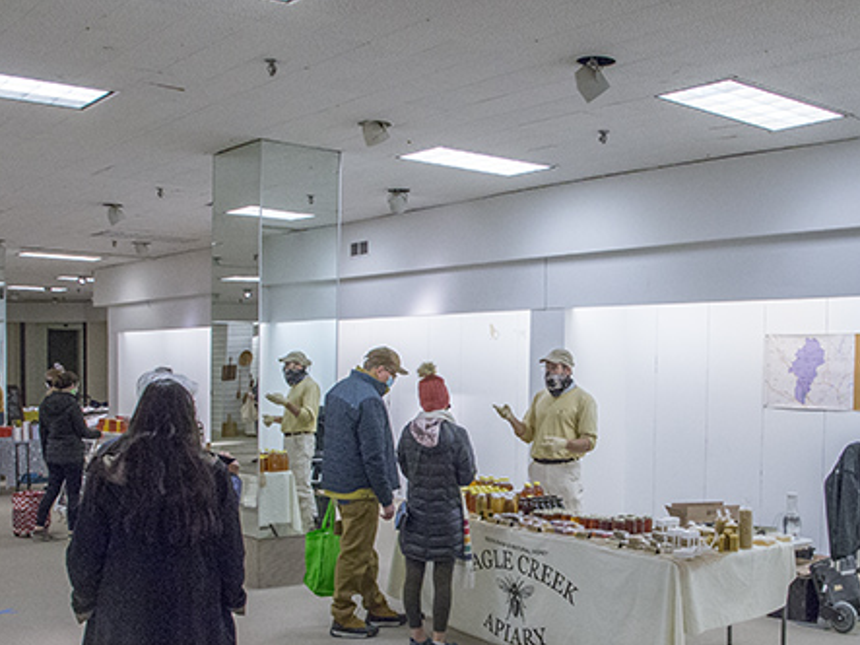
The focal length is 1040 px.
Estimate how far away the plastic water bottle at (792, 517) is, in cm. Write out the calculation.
Edges: (792, 491), (791, 537)
True size ≈ 34.1 cm
Apparent size = sqrt((792 - 791)^2 + (537 - 491)^2) = 46 px
Depth = focal length * true size / apparent size = 1040 * 34.1 / 46 = 771.0 cm
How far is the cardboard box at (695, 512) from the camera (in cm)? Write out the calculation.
Edges: (666, 510), (725, 508)
True size ≈ 34.4 cm
Apparent size = sqrt((725 - 666)^2 + (510 - 508)^2) = 59 px
Depth = focal length * true size / apparent size = 1040 * 34.4 / 59 = 606.4 cm
